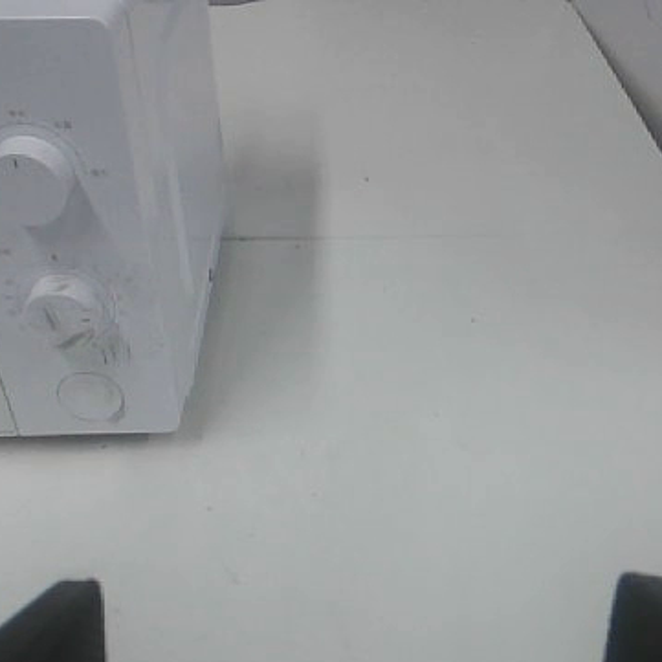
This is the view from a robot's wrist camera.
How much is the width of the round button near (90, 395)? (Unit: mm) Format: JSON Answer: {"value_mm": 36}
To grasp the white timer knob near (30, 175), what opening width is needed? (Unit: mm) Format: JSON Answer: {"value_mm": 36}
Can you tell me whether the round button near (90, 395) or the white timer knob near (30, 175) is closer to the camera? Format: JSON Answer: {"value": "white timer knob"}
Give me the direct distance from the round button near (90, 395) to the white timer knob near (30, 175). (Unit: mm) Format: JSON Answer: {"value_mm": 144}
